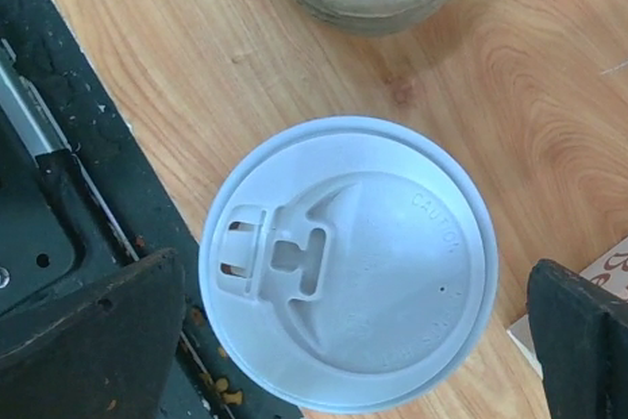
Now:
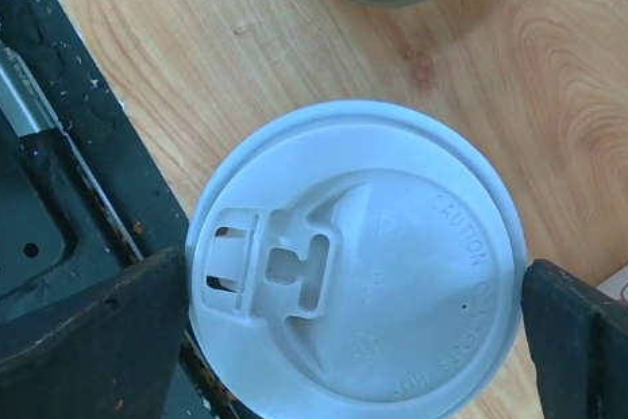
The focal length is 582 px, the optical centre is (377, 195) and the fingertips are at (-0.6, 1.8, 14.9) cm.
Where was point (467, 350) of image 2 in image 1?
[446, 327]
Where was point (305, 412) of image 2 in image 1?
[305, 382]
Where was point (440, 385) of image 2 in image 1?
[423, 358]
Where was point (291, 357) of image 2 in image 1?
[292, 334]
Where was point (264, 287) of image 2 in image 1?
[269, 273]
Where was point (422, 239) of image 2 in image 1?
[405, 231]
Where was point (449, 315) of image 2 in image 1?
[429, 297]
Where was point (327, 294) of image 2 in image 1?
[324, 280]
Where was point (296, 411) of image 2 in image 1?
[297, 381]
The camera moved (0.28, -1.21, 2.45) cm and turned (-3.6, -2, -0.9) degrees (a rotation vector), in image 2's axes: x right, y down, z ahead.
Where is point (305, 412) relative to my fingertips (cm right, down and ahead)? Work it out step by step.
Same point in image 1: (305, 382)
Lens distortion: small
Without the rotation = (305, 382) rotated by (3.6, 2, 0.9) degrees = (324, 341)
Shift in y = 341 - 412 = -71 px
Pixels from centre = 341 - 195 = 146 px
Depth = (focal length × move down - pixels from centre × move ahead) / shift = (582 × (-1.21) - 146 × 2.45) / (-71) = (-704.22 - 357.7) / (-71) = -1061.92 / (-71) = 15.0 cm
Right of the camera = (x - centre x) × depth / focal length = (305 - 377) × 15.0 / 582 = -1.9 cm
Down from the camera = (y - centre y) × depth / focal length = (412 - 195) × 15.0 / 582 = 5.6 cm
Offset = (right, down, depth) - fingertips = (-1.9, 5.6, 15.0) - (-0.6, 1.8, 14.9) = (-1.3, 3.8, 0.1) cm
Would the fingertips close on that exact spot? no
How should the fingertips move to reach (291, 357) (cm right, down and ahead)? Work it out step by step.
Same point in image 1: (292, 334)
Lens distortion: small
Without the rotation = (292, 334) rotated by (3.6, 2, 0.9) degrees = (312, 294)
Shift in y = 294 - 357 = -63 px
Pixels from centre = 294 - 195 = 99 px
Depth = (focal length × move down - pixels from centre × move ahead) / shift = (582 × (-1.21) - 99 × 2.45) / (-63) = (-704.22 - 242.55) / (-63) = -946.77 / (-63) = 15.0 cm
Right of the camera = (x - centre x) × depth / focal length = (291 - 377) × 15.0 / 582 = -2.2 cm
Down from the camera = (y - centre y) × depth / focal length = (357 - 195) × 15.0 / 582 = 4.2 cm
Offset = (right, down, depth) - fingertips = (-2.2, 4.2, 15.0) - (-0.6, 1.8, 14.9) = (-1.6, 2.4, 0.1) cm
Would the fingertips close on that exact spot? maybe
